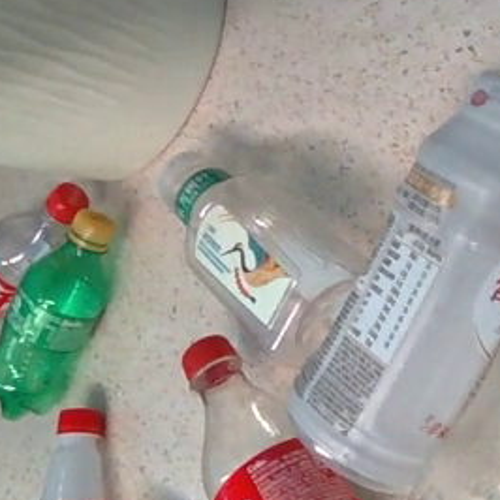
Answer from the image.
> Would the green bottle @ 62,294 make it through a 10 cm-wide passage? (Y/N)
Y.
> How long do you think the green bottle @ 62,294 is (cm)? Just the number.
16.6
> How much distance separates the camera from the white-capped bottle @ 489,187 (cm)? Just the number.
26.9
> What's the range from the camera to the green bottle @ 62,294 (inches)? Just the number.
20.2
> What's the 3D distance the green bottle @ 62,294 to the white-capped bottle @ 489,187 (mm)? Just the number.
339
